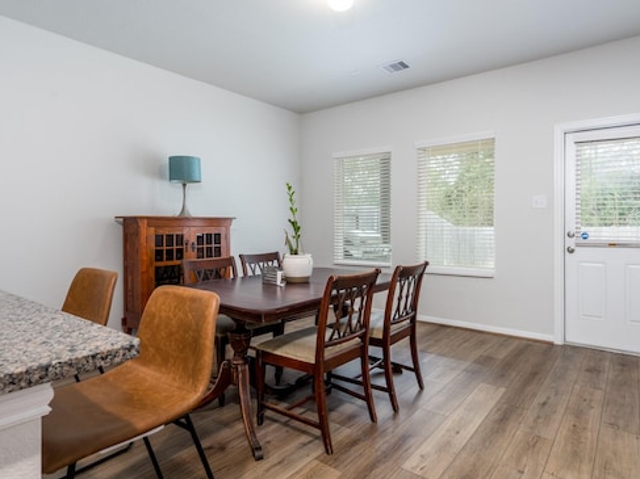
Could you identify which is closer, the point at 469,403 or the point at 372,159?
the point at 469,403

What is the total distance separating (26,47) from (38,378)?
12.1 ft

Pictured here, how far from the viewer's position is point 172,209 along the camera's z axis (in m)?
4.20

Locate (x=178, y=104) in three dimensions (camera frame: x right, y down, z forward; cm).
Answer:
(-148, -142, 424)

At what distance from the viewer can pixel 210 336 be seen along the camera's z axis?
1247mm

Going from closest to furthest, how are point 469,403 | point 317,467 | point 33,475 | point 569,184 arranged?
point 33,475
point 317,467
point 469,403
point 569,184

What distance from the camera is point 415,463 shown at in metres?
1.85

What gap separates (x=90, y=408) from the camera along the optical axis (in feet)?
3.99

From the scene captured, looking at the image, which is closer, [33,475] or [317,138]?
[33,475]

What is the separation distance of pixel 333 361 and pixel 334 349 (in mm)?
76

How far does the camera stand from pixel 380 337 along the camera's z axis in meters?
2.45

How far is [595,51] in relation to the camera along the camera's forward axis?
3349mm

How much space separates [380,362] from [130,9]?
3.09 m

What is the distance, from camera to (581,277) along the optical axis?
11.4 feet

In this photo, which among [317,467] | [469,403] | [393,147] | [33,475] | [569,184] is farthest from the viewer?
[393,147]

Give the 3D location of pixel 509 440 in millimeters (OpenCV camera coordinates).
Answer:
(997, 1056, 2018)

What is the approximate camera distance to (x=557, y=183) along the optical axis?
354 centimetres

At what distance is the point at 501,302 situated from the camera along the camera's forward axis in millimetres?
3902

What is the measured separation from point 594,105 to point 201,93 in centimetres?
389

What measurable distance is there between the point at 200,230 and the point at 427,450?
2.79 meters

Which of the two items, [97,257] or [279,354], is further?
[97,257]

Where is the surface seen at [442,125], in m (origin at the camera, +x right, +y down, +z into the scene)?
(1.35, -1.25, 4.28)

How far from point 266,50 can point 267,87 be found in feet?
3.17
